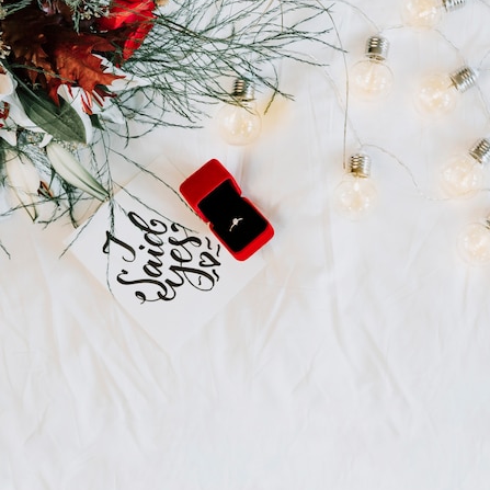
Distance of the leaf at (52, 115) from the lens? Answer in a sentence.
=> It's 84.7 centimeters away.
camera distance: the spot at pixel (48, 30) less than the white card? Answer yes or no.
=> Yes
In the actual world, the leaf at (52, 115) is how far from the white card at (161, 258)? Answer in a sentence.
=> My estimate is 24.1 centimeters.
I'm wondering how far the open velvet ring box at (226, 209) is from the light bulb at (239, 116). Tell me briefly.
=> approx 9.8 centimeters
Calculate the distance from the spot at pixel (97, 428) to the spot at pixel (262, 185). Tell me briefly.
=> Approximately 31.4 centimeters.
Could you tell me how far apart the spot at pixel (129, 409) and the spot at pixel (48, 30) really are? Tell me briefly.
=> About 41.5 centimeters.
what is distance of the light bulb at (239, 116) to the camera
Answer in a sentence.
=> That's 102.1 centimeters.
